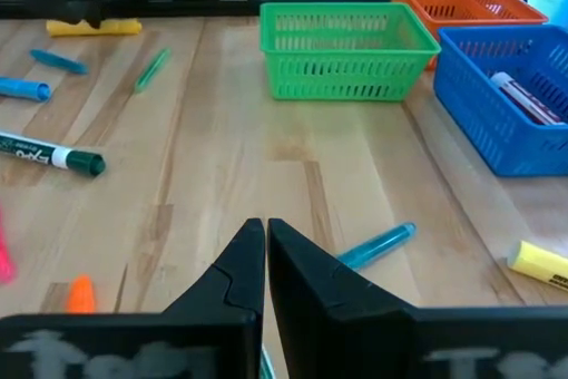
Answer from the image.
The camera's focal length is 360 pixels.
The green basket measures 143 millimetres across.
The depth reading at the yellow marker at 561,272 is 199 millimetres.
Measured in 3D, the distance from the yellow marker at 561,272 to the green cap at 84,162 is 312 millimetres.
